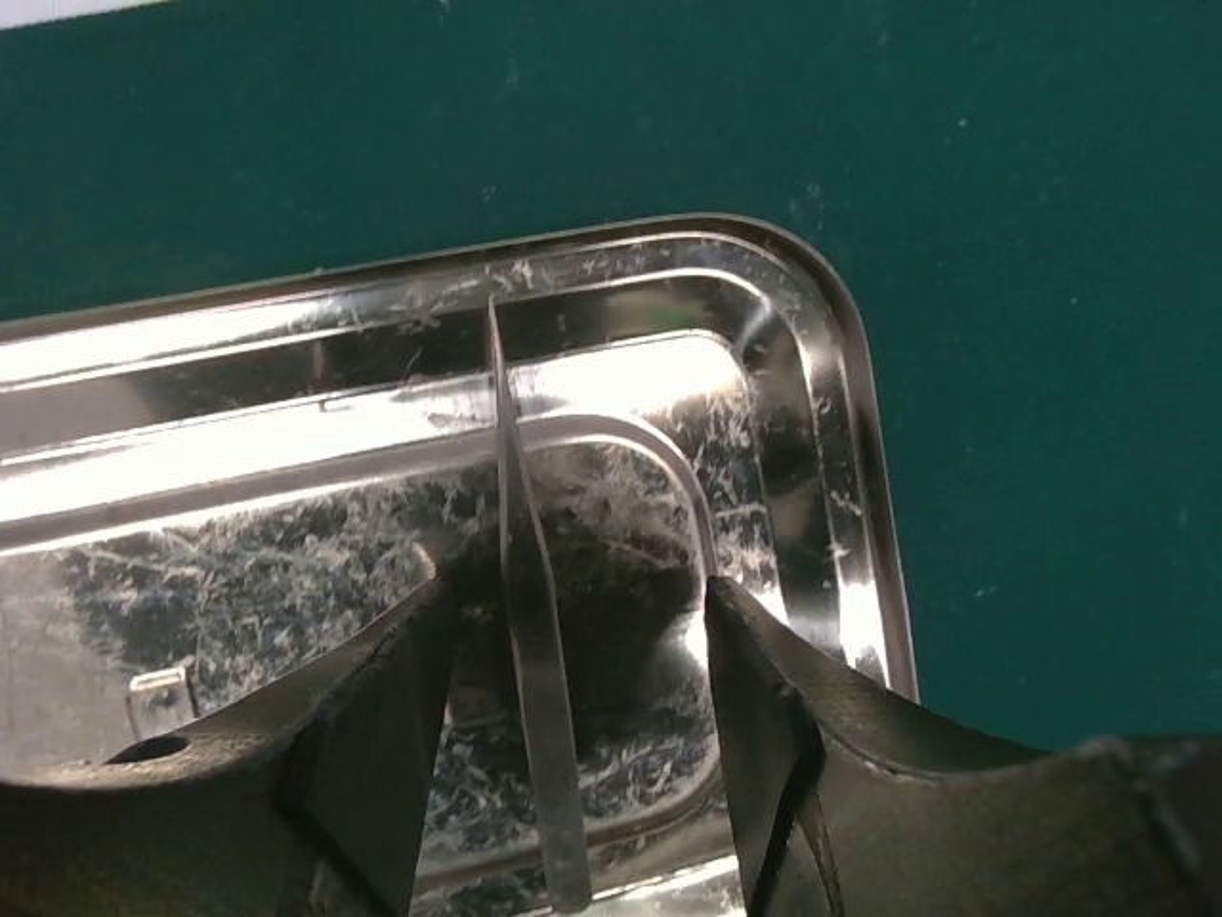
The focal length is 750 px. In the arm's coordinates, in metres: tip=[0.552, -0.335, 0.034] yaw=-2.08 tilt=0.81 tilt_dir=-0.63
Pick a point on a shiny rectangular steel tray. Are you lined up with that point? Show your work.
Shiny rectangular steel tray: at (239, 467)
Spot straight below the gripper: (578, 576)
Offset right in the image ~ -0.067 m
Offset up in the image ~ 0.024 m
Image right, in the arm's axes = (cos(yaw), sin(yaw)) = (cos(-2.08), sin(-2.08)) = (-0.487, -0.873)
Image up, in the arm's axes = (-sin(yaw), cos(yaw)) = (0.873, -0.487)
Move = offset right * image right + offset up * image up = -0.067 * (-0.487, -0.873) + 0.024 * (0.873, -0.487) = (0.054, 0.047) m
Target = tip + move = (0.552, -0.335) + (0.054, 0.047) = (0.606, -0.288) m
Length of the move = sqrt(0.054**2 + 0.047**2) = 0.072 m
Lined up (within 0.02 m)? 0.072 >= 0.02, so no
